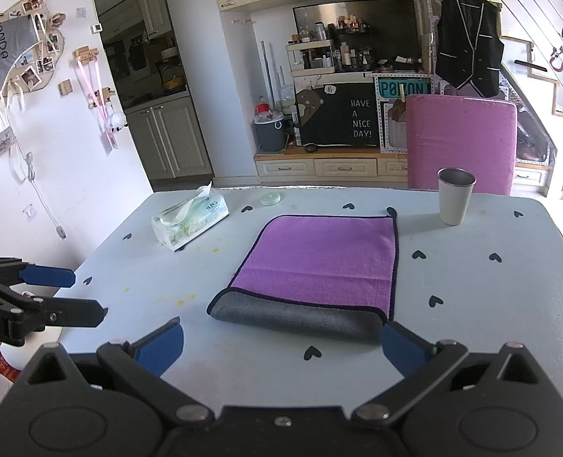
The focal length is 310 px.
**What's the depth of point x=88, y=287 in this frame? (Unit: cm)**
63.8cm

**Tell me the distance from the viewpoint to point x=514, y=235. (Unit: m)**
0.520m

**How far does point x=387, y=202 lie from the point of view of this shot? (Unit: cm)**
70.1cm

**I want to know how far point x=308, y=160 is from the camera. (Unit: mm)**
2372mm

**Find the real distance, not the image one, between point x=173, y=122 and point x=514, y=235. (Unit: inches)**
106.3in

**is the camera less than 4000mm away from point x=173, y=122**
Yes

